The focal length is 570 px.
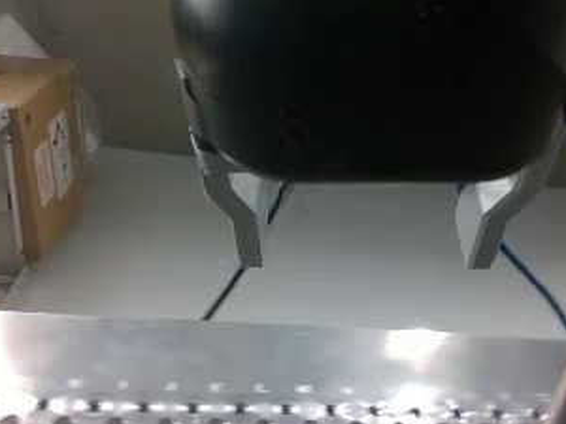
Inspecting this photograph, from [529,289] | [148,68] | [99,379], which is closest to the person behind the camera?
[99,379]

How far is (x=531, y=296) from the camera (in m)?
1.636

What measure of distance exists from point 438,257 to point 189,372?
163.8 cm

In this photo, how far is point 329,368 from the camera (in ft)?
0.916

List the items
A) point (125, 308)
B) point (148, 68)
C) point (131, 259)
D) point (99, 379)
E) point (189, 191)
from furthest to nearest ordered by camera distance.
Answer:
1. point (148, 68)
2. point (189, 191)
3. point (131, 259)
4. point (125, 308)
5. point (99, 379)

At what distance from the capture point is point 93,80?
2.086m

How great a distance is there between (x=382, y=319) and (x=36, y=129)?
972 mm

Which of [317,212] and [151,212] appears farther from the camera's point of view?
[317,212]

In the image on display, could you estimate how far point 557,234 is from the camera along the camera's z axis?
208.7cm

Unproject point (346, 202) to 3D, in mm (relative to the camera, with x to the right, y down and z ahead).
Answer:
(231, -35, 2083)

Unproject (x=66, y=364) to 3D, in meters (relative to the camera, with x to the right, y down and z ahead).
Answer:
(-0.097, 0.069, 0.264)

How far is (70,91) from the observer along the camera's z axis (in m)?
1.708

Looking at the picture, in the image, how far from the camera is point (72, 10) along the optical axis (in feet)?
6.552

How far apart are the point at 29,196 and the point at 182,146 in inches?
33.80

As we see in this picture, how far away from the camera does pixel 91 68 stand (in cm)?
207.2

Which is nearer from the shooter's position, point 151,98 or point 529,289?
point 529,289

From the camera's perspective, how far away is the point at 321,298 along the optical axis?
1.507 metres

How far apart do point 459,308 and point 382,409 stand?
136.9cm

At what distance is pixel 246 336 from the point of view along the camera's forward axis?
0.295m

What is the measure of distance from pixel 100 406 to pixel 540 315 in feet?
5.012

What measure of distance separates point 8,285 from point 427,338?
133.8 centimetres

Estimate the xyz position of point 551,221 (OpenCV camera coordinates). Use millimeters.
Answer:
(1057, 37, 2195)

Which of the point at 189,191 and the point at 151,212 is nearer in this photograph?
the point at 151,212
